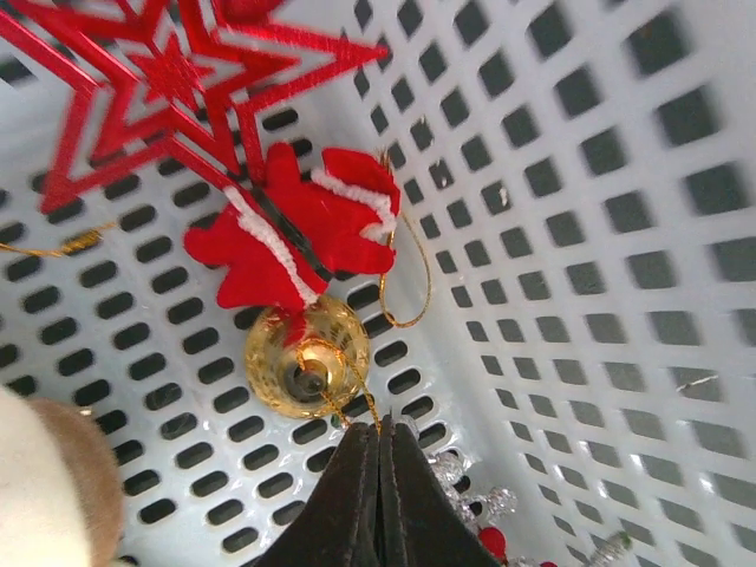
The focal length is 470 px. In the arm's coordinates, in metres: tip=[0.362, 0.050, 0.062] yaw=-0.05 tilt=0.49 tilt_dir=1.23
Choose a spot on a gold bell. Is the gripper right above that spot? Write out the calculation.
Gold bell: pixel (289, 389)
Going straight down, the gripper lands at: (361, 402)
Error right in the image ~ -0.019 m
Error up in the image ~ 0.009 m
Image right, in the arm's axes = (cos(yaw), sin(yaw)) = (cos(-0.05), sin(-0.05)) = (0.999, -0.050)
Image up, in the arm's axes = (-sin(yaw), cos(yaw)) = (0.050, 0.999)
Move = error right * image right + error up * image up = -0.019 * (0.999, -0.050) + 0.009 * (0.050, 0.999) = (-0.019, 0.010) m
New position = tip + move = (0.362, 0.050) + (-0.019, 0.010) = (0.343, 0.060) m
Distance to move = sqrt((-0.019)**2 + 0.010**2) = 0.021 m
Lined up (within 0.02 m)? 0.021 >= 0.02, so no
